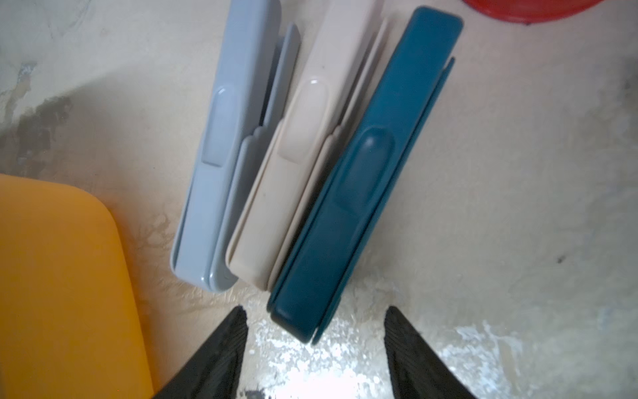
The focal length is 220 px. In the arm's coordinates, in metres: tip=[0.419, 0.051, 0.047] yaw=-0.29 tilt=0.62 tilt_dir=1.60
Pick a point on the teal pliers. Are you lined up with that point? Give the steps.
Teal pliers: at (366, 180)
Where the gripper would land if lowered vertically: (317, 325)
Error right in the image ≈ 0.022 m
Error up in the image ≈ 0.057 m
Image right, in the arm's axes = (cos(yaw), sin(yaw)) = (cos(-0.29), sin(-0.29)) = (0.958, -0.286)
Image up, in the arm's axes = (-sin(yaw), cos(yaw)) = (0.286, 0.958)
Move = error right × image right + error up × image up = 0.022 × (0.958, -0.286) + 0.057 × (0.286, 0.958) = (0.037, 0.048) m
New position = tip + move = (0.419, 0.051) + (0.037, 0.048) = (0.456, 0.099) m
Length of the move = √(0.037² + 0.048²) = 0.061 m
Lined up (within 0.02 m)? 0.061 ≥ 0.02, so no
